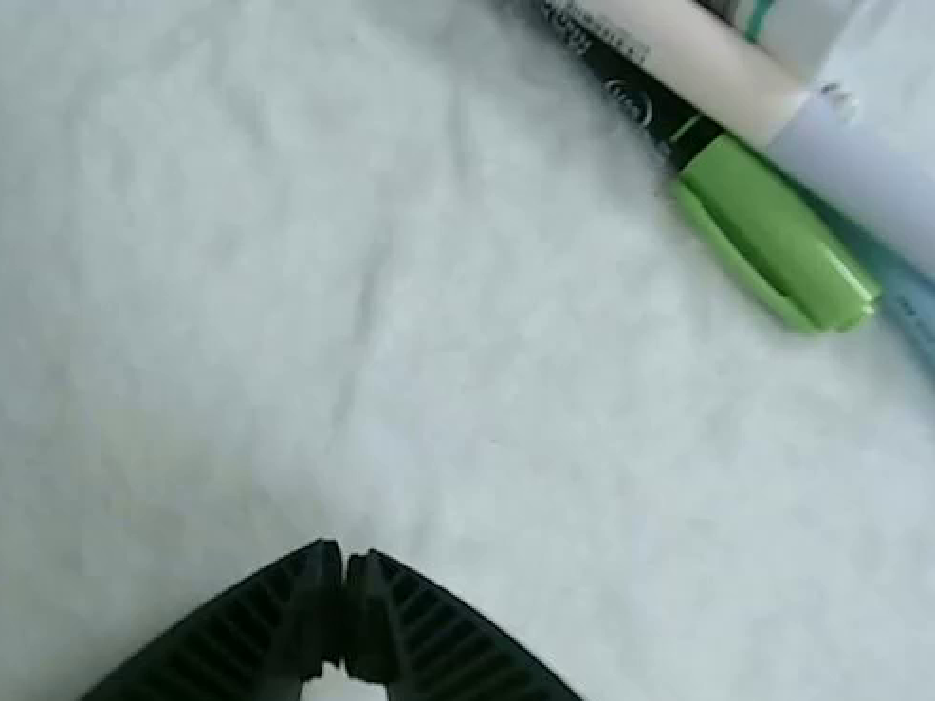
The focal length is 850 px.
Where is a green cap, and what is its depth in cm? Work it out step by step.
Position in the image: (772, 241)
Edges: (696, 156), (849, 327)
Span in pixels = √((849 - 696)² + (327 - 156)²) = 229 px
Actual span ≈ 3.9 cm
Depth = focal length × actual span / span in pixels = 850 × 3.9 / 229 = 14.5 cm
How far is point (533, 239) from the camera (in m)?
0.15
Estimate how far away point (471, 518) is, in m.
0.14
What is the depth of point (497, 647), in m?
0.11
